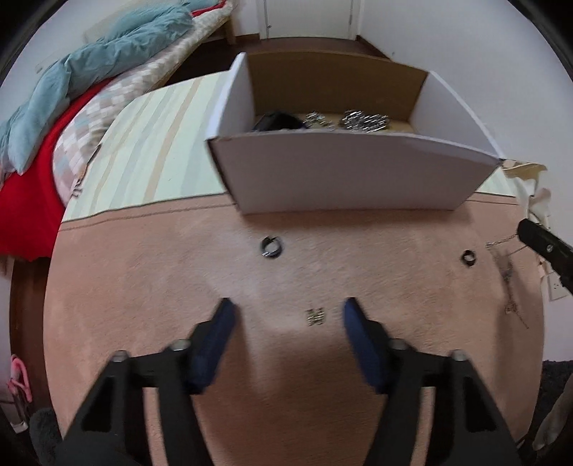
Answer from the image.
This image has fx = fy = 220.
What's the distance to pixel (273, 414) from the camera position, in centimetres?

Pixel (273, 414) sits about 10.2 centimetres away.

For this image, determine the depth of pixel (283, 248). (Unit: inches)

Close to 5.6 inches.

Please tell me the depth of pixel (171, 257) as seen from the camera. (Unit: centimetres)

Roughly 14.0 centimetres.

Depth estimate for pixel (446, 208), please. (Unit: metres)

Estimated at 0.146 metres.

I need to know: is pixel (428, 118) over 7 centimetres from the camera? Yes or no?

Yes

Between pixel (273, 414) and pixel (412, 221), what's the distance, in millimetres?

Straight line: 163 millimetres.

